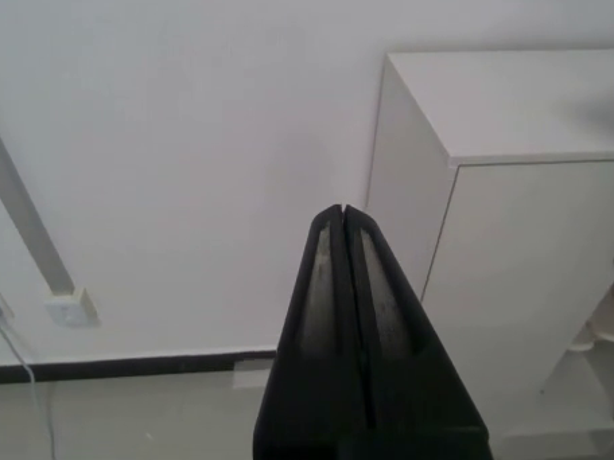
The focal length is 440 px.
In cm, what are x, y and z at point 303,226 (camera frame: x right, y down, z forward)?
(-0.6, -0.4, 63.4)

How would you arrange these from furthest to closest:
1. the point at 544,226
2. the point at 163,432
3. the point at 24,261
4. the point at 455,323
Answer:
1. the point at 163,432
2. the point at 24,261
3. the point at 455,323
4. the point at 544,226

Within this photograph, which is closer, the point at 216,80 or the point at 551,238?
the point at 551,238

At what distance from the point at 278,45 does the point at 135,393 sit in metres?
0.659

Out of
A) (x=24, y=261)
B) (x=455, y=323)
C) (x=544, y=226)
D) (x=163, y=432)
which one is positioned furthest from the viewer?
(x=163, y=432)

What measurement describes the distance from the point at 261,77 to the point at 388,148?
0.163 m

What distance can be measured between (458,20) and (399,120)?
150mm

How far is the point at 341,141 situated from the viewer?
55.5 centimetres

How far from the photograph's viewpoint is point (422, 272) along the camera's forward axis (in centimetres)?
40.2

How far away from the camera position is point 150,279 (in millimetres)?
668

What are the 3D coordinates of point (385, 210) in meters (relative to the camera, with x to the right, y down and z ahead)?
(0.091, -0.022, 0.513)

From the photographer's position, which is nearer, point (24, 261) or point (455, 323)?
point (455, 323)

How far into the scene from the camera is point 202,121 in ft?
1.704

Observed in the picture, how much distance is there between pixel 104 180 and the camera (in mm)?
553

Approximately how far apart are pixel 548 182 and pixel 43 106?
0.515 metres

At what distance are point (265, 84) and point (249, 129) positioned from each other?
0.060 m

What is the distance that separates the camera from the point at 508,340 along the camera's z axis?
0.488 metres

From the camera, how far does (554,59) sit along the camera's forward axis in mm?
483

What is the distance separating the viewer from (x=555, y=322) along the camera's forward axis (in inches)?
18.66

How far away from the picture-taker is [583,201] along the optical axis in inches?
14.10

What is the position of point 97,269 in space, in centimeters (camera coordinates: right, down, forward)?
(-31.3, 6.0, 64.5)

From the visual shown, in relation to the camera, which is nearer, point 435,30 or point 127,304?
point 435,30

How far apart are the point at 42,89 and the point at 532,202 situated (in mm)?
505
